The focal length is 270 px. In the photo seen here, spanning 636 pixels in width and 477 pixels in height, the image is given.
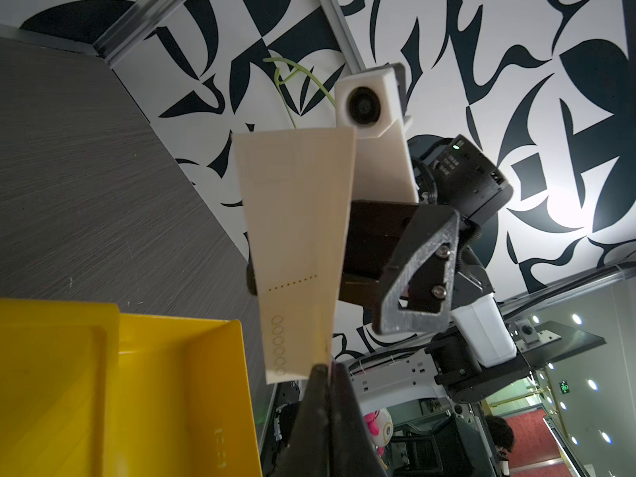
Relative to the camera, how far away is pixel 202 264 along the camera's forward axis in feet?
1.86

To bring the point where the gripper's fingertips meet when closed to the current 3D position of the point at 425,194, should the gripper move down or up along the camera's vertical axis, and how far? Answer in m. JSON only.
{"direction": "up", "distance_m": 0.081}

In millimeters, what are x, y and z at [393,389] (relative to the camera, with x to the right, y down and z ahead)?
(125, 231, 442)

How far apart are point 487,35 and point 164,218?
0.73m

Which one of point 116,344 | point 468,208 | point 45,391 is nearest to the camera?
point 45,391

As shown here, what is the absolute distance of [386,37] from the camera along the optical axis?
539mm

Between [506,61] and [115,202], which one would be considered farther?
[506,61]

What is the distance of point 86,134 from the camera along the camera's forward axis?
1.456 feet

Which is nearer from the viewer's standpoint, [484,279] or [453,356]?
[484,279]

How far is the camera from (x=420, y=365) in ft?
1.46

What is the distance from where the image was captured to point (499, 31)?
51.6cm

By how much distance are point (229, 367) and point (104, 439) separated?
127 mm

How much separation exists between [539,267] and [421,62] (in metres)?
0.60

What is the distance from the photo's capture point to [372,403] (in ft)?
1.49

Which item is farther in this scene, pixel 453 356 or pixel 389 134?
pixel 453 356

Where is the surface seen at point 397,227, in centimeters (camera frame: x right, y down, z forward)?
(4.6, -0.6, 15.2)

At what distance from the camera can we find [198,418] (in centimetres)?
25.5

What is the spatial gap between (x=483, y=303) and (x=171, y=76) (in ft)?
2.45

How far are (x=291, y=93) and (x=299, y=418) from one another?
0.65 m

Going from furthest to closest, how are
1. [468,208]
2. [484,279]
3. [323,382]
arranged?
[484,279] > [468,208] > [323,382]

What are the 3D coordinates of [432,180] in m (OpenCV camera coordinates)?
(0.093, -0.044, 0.212)

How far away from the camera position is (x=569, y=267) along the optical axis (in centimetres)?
71.7

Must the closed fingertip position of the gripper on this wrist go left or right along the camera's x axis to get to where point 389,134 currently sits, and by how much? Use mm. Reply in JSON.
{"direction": "right", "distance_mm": 38}

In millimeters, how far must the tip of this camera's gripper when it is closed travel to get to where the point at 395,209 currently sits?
93

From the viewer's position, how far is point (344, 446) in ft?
0.20

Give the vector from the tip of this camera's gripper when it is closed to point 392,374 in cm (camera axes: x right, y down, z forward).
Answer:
(12.6, 16.8, 36.1)

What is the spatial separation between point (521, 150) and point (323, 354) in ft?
2.40
